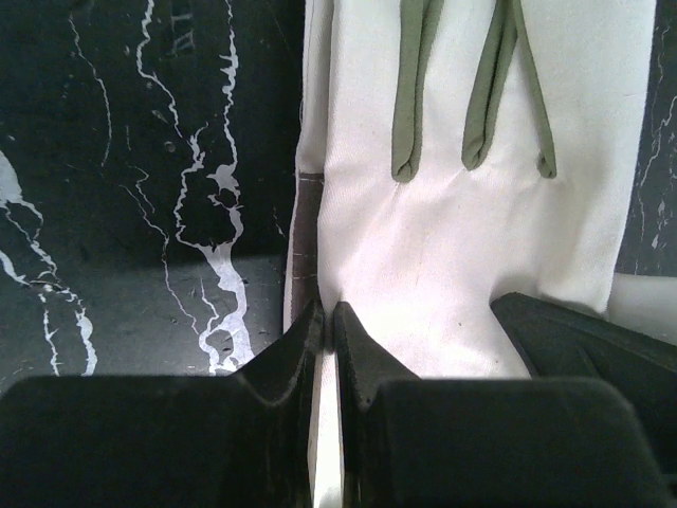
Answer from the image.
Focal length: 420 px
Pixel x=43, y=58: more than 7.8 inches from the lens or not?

No.

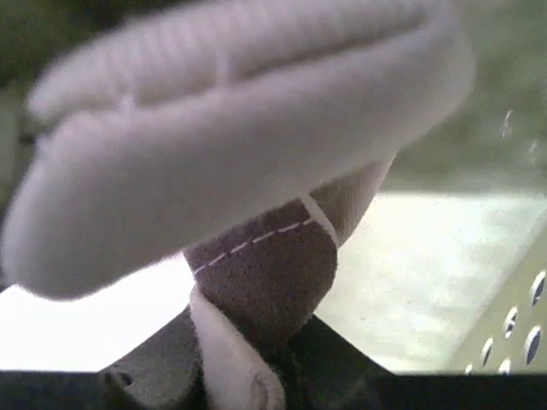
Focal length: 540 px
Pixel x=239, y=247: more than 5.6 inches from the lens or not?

No.

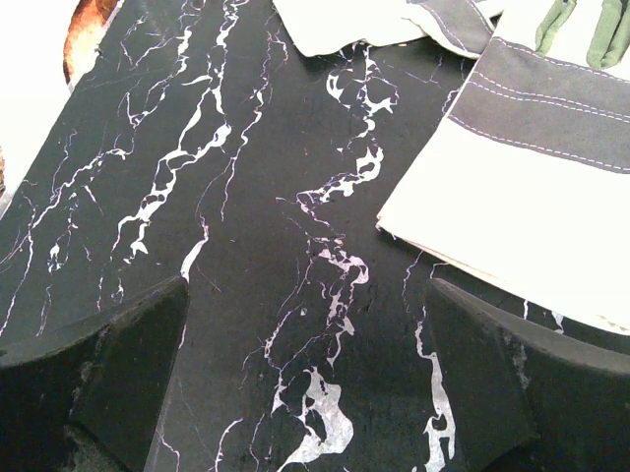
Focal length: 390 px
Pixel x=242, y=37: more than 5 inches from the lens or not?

Yes.

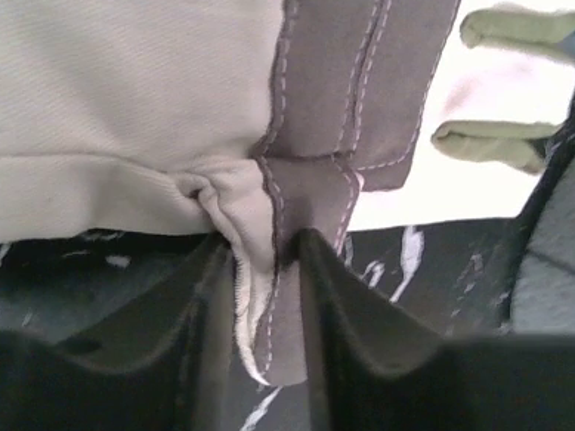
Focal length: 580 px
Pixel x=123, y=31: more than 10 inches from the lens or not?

No.

